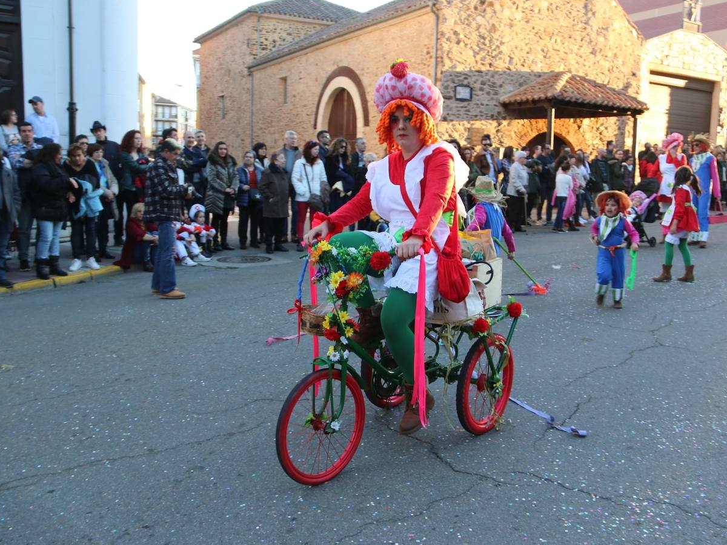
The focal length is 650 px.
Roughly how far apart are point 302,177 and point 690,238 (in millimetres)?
7509

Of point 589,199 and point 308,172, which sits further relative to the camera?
point 589,199

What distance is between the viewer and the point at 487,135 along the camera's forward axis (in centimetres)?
1482

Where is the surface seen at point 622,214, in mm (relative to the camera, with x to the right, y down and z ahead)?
(2995, -669, 7491)

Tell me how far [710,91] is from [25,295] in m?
27.8

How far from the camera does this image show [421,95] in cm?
351

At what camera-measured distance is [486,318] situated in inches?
150

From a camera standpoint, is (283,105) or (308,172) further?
(283,105)

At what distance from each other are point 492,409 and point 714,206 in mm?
18645

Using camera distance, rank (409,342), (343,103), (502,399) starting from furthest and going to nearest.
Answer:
(343,103), (502,399), (409,342)

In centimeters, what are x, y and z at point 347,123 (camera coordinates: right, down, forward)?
(-54, -502, 2193)

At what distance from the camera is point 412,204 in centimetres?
353

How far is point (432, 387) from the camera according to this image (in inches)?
187

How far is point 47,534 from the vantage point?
293 cm

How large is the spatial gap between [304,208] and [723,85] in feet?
75.7

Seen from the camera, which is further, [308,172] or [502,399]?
[308,172]

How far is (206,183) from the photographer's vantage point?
1139 cm

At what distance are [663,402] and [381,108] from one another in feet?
9.29

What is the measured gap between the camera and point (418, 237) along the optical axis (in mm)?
3157

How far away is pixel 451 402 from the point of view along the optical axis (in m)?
4.50

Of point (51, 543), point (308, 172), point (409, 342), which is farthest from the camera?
point (308, 172)

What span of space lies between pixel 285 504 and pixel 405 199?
66.4 inches

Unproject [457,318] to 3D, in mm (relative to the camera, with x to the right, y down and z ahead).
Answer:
(517, 252, 3586)
